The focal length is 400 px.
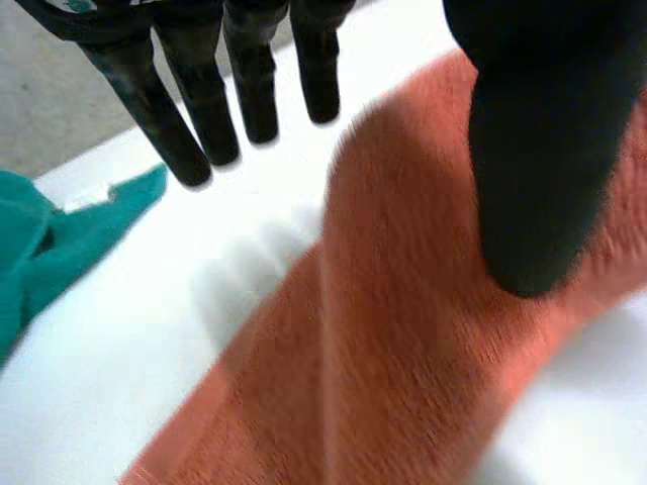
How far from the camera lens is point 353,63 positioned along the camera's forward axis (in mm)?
457

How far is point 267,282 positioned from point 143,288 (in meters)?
0.090

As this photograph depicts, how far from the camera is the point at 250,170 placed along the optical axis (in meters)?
0.334

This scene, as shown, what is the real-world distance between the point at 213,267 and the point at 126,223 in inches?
4.42

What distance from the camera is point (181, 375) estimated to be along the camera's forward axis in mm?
204

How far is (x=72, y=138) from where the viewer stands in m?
0.544

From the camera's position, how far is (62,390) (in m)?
0.217

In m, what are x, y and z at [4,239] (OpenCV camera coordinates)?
(-0.248, -0.005, 0.304)

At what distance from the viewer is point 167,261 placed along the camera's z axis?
27.3 centimetres

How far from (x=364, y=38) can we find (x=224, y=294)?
0.422 m

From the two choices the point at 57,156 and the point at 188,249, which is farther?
the point at 57,156

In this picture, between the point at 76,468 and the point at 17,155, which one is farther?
the point at 17,155

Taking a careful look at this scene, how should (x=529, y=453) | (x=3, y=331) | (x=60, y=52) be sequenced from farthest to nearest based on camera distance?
(x=60, y=52), (x=3, y=331), (x=529, y=453)

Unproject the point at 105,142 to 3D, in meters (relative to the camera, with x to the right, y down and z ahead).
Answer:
(-0.311, -0.147, 0.560)

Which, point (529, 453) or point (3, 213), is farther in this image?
point (3, 213)

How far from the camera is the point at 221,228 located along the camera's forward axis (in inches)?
11.14

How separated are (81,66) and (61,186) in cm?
16.1

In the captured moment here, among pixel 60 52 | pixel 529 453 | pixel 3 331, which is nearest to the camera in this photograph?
pixel 529 453

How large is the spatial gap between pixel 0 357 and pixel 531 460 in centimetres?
29.3

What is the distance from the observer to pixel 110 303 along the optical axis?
0.258 metres

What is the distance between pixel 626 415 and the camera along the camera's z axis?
137 mm

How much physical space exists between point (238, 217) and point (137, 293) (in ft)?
0.275

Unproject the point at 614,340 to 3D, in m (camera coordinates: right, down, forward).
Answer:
(0.114, 0.037, 0.155)
